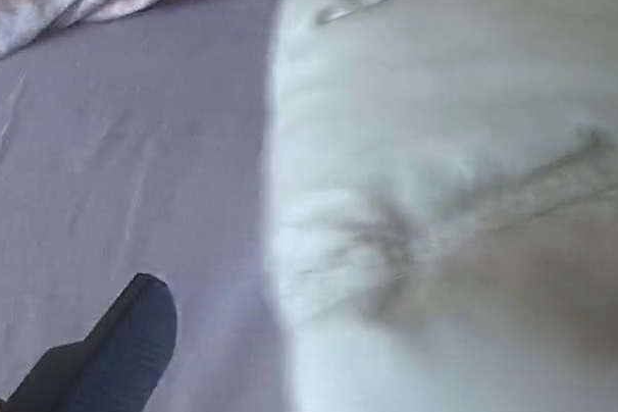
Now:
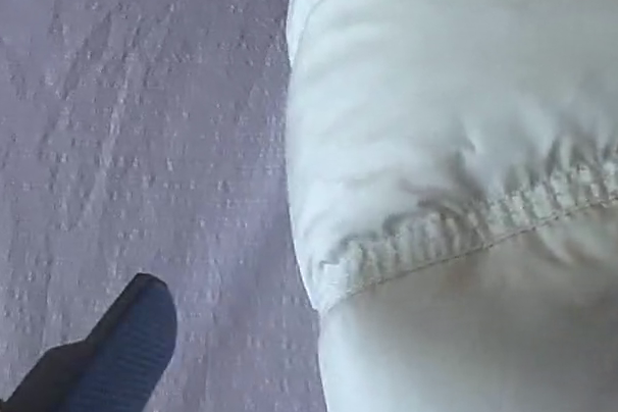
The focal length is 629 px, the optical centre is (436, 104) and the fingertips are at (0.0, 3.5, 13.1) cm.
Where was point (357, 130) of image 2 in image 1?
[304, 180]
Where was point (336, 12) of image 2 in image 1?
[293, 82]
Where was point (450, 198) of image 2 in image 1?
[378, 234]
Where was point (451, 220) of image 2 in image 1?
[379, 253]
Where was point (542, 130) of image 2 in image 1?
[448, 170]
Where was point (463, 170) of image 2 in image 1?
[390, 209]
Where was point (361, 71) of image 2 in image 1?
[309, 131]
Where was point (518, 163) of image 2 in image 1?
[430, 201]
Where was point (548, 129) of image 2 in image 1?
[453, 169]
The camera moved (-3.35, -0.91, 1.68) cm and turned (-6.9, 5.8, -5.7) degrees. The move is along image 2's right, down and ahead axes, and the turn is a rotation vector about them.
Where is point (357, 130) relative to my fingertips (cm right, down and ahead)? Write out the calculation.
In image 1: (304, 180)
Lens distortion: small
Without the rotation = (304, 180) rotated by (6.9, -5.8, 5.7) degrees = (234, 88)
Disparity in x = 234 - 357 = -123 px
Pixels from centre = 234 - 436 = -202 px
Depth = (focal length * move right - pixels from centre * move ahead) / disparity = (629 * (-3.35) - (-202) * 1.68) / (-123) = (-2107.15 - (-339.36)) / (-123) = -1767.79 / (-123) = 14.4 cm
Right of the camera = (x - centre x) * depth / focal length = (357 - 436) * 14.4 / 629 = -1.8 cm
Down from the camera = (y - centre y) * depth / focal length = (130 - 104) * 14.4 / 629 = 0.6 cm
From the fingertips = (right, down, depth) - fingertips = (-1.8, 0.6, 14.4) - (0.0, 3.5, 13.1) = (-1.8, -2.9, 1.3) cm
Is that point where the fingertips would close? no
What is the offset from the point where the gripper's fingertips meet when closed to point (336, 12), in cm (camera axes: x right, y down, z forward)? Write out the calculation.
In image 1: (293, 82)
Lens distortion: small
Without the rotation = (293, 82) rotated by (6.9, -5.8, 5.7) degrees = (229, -14)
Disparity in x = 229 - 336 = -107 px
Pixels from centre = 229 - 436 = -207 px
Depth = (focal length * move right - pixels from centre * move ahead) / disparity = (629 * (-3.35) - (-207) * 1.68) / (-107) = (-2107.15 - (-347.76)) / (-107) = -1759.39 / (-107) = 16.4 cm
Right of the camera = (x - centre x) * depth / focal length = (336 - 436) * 16.4 / 629 = -2.6 cm
Down from the camera = (y - centre y) * depth / focal length = (12 - 104) * 16.4 / 629 = -2.4 cm
From the fingertips = (right, down, depth) - fingertips = (-2.6, -2.4, 16.4) - (0.0, 3.5, 13.1) = (-2.6, -5.9, 3.3) cm
Is that point where the fingertips would close? no
